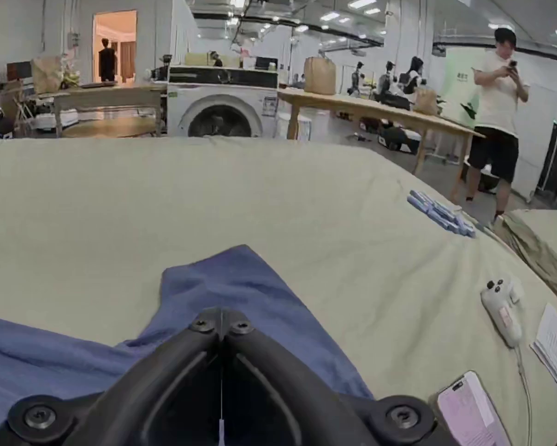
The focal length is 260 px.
**Checking: how far is the spot at (210,16) from my camera right now? Reply in plain English.**
Seen from the camera, the spot at (210,16) lies at a depth of 5.78 meters.

**Could you check if the spot at (242,184) is closer to the camera than 1 meter?**
Yes

**How far away from the viewer does the spot at (176,250) sit? Reply in plain English.**
Seen from the camera, the spot at (176,250) lies at a depth of 0.34 meters.

**Find the distance between the spot at (432,91) and the camera. Reply in plain English.**
The depth of the spot at (432,91) is 1.94 meters.

**Work out how far the spot at (408,58) is from the spot at (242,184). Reply in plain English.**
The distance separating the spot at (408,58) and the spot at (242,184) is roughly 6.54 meters.

**ok so the spot at (408,58) and the spot at (303,231), which one is further away from the camera in this shot
Reply in plain English.**
Looking at the spot at (408,58) and the spot at (303,231), the one further back is the spot at (408,58).

**What's the depth of the spot at (348,135) in this frame? Reply in plain English.**
The scene depth at the spot at (348,135) is 4.40 meters.

**Now find how far the spot at (176,250) is from the spot at (303,231). Reply in plain English.**
Measured point to point, the spot at (303,231) and the spot at (176,250) are 0.21 meters apart.

